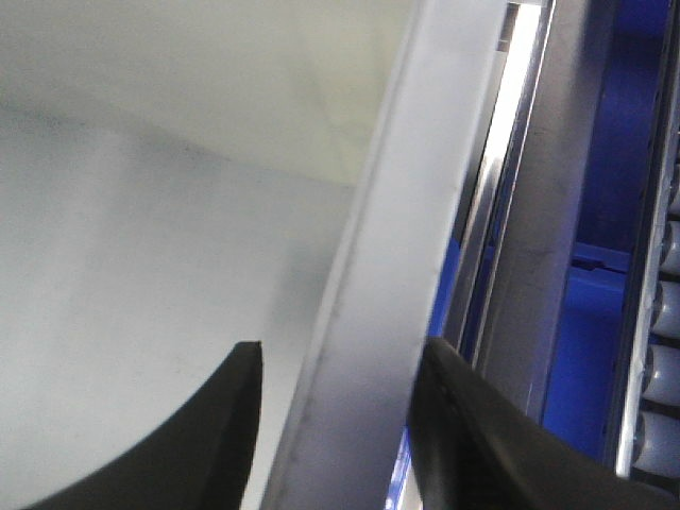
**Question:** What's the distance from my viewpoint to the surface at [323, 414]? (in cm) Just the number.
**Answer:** 8.9

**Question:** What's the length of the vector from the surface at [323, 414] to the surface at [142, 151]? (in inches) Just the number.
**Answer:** 11.2

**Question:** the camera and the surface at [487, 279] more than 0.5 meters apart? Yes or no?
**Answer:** no

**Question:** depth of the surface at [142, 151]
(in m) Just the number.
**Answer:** 0.333

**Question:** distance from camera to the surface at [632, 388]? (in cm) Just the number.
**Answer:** 29.1

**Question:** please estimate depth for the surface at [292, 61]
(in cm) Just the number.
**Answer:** 17.7

